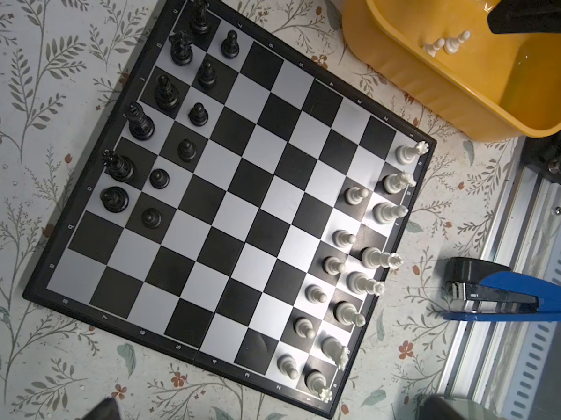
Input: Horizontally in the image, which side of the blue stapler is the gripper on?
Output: Left.
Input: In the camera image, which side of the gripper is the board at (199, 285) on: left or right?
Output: Left.
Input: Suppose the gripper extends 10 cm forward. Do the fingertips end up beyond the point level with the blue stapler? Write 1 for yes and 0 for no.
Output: 0
